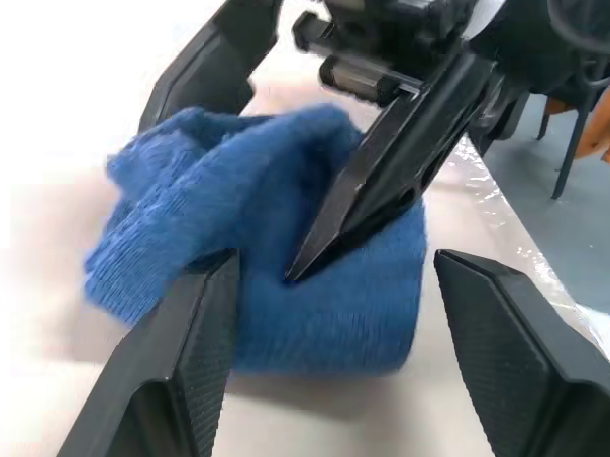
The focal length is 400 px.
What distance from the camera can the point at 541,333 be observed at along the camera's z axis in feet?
0.207

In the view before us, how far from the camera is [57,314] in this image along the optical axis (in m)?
0.098

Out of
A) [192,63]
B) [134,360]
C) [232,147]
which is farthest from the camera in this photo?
[192,63]

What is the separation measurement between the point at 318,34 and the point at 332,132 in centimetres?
4.1

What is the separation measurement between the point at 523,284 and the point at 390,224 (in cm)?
3.7

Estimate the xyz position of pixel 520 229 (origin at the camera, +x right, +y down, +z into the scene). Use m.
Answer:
(0.091, 0.000, 0.167)

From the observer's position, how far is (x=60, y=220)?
119 mm

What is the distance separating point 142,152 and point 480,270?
85 mm

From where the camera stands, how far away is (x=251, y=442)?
8.7 cm

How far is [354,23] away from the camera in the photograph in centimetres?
11.4

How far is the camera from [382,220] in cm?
10.2

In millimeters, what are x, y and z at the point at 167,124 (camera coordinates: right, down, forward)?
(-37, -28, 107)

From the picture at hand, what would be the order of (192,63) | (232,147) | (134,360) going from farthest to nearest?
(192,63)
(232,147)
(134,360)

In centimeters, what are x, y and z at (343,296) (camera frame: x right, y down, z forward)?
(0.9, 1.7, 9.7)

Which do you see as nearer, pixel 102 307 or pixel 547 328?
pixel 547 328

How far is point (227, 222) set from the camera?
9.5 centimetres

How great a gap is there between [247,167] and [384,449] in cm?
7.4

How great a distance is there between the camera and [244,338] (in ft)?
0.305

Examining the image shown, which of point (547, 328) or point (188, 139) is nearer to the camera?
point (547, 328)

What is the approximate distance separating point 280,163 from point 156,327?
0.052 metres

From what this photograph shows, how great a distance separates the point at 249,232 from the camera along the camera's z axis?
0.098 metres
